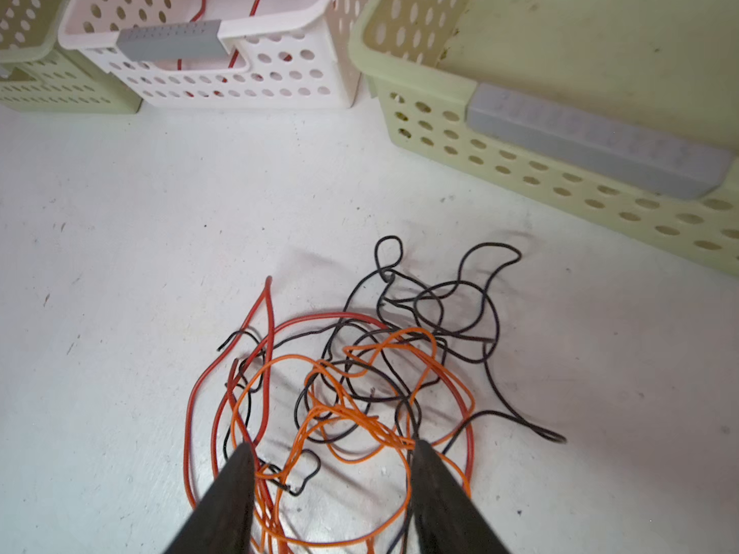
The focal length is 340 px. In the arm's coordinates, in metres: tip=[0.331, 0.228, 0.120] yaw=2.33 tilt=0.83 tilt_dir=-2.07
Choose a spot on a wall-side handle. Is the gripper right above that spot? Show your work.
Wall-side handle: at (676, 167)
Where the gripper would land: (378, 422)
Offset right in the picture: about 0.110 m
Offset up in the picture: about 0.079 m
Picture right, in the arm's axes = (cos(yaw), sin(yaw)) = (cos(2.33), sin(2.33)) = (-0.688, 0.725)
Picture up, in the arm's axes = (-sin(yaw), cos(yaw)) = (-0.725, -0.688)
Move = offset right * picture right + offset up * picture up = 0.110 * (-0.688, 0.725) + 0.079 * (-0.725, -0.688) = (-0.133, 0.025) m
New position = tip + move = (0.331, 0.228) + (-0.133, 0.025) = (0.198, 0.253) m
Length of the move = sqrt((-0.133)^2 + 0.025^2) = 0.135 m
Lined up (within 0.02 m)? 0.135 >= 0.02, so no
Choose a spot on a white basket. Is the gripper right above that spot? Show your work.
White basket: at (293, 69)
Where the gripper would land: (378, 422)
Offset right in the picture: about -0.038 m
Offset up in the picture: about 0.196 m
Picture right, in the arm's axes = (cos(yaw), sin(yaw)) = (cos(2.33), sin(2.33)) = (-0.688, 0.725)
Picture up, in the arm's axes = (-sin(yaw), cos(yaw)) = (-0.725, -0.688)
Move = offset right * picture right + offset up * picture up = -0.038 * (-0.688, 0.725) + 0.196 * (-0.725, -0.688) = (-0.116, -0.162) m
New position = tip + move = (0.331, 0.228) + (-0.116, -0.162) = (0.215, 0.066) m
Length of the move = sqrt((-0.116)^2 + (-0.162)^2) = 0.199 m
Lined up (within 0.02 m)? 0.199 >= 0.02, so no
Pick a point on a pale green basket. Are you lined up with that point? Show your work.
Pale green basket: at (452, 27)
Where the gripper would land: (378, 422)
Offset right in the picture: about 0.063 m
Offset up in the picture: about 0.232 m
Picture right, in the arm's axes = (cos(yaw), sin(yaw)) = (cos(2.33), sin(2.33)) = (-0.688, 0.725)
Picture up, in the arm's axes = (-sin(yaw), cos(yaw)) = (-0.725, -0.688)
Move = offset right * picture right + offset up * picture up = 0.063 * (-0.688, 0.725) + 0.232 * (-0.725, -0.688) = (-0.212, -0.114) m
New position = tip + move = (0.331, 0.228) + (-0.212, -0.114) = (0.119, 0.114) m
Length of the move = sqrt((-0.212)^2 + (-0.114)^2) = 0.241 m
Lined up (within 0.02 m)? 0.241 >= 0.02, so no
